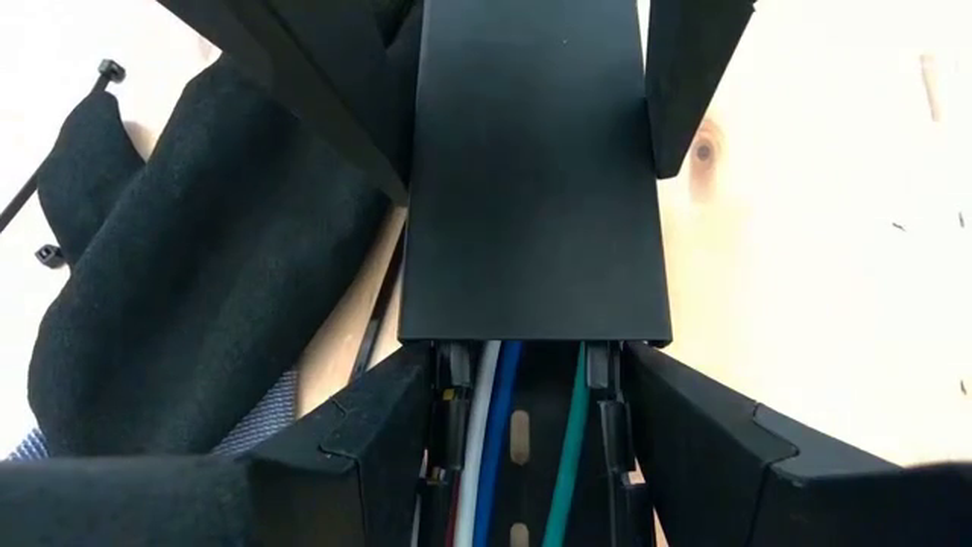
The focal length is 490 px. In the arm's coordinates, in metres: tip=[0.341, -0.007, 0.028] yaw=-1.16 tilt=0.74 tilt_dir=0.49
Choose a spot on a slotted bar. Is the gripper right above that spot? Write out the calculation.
Slotted bar: pixel (542, 418)
Spot straight below the gripper: (535, 364)
Offset right in the picture ≈ 0.002 m
Offset up in the picture ≈ -0.010 m
Picture right, in the arm's axes = (cos(yaw), sin(yaw)) = (cos(-1.16), sin(-1.16)) = (0.399, -0.917)
Picture up, in the arm's axes = (-sin(yaw), cos(yaw)) = (0.917, 0.399)
Move = offset right × picture right + offset up × picture up = 0.002 × (0.399, -0.917) + (-0.010) × (0.917, 0.399) = (-0.008, -0.006) m
New position = tip + move = (0.341, -0.007) + (-0.008, -0.006) = (0.333, -0.013) m
Distance to move = √((-0.008)² + (-0.006)²) = 0.010 m
Lined up (within 0.02 m)? 0.010 < 0.02, so yes
